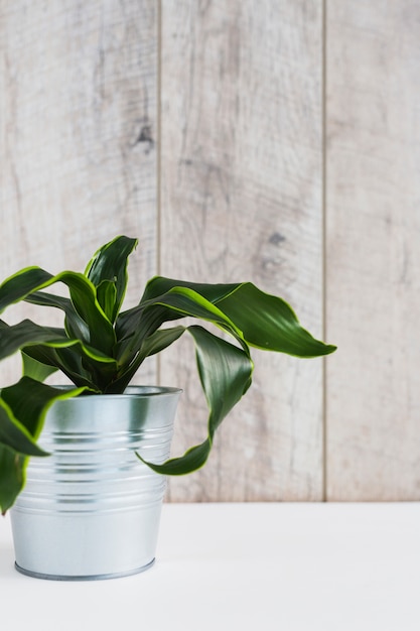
<question>am i right that the green leaf at 253,314 is further from camera than the surface at 33,15
1) No
2) Yes</question>
<answer>1</answer>
<question>Answer this for the image: the pot base closer to the camera than the surface at 48,191?
1) Yes
2) No</question>
<answer>1</answer>
<question>is the surface at 253,52 behind the silver metal pot depth-wise
1) No
2) Yes</question>
<answer>2</answer>
<question>Estimate how far from the lens the surface at 408,417 is.
1) 163 cm
2) 107 cm
3) 249 cm</question>
<answer>2</answer>
<question>Not the pixel distance, the real one: how far is the surface at 253,52 from the green leaf at 253,314?
1) 76 cm
2) 39 cm</question>
<answer>2</answer>
